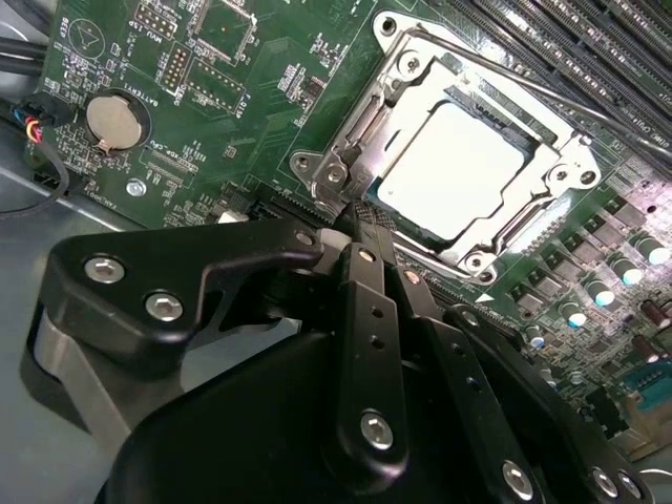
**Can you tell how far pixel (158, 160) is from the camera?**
163mm

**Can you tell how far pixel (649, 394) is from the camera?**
204mm

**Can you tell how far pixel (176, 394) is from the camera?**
68mm

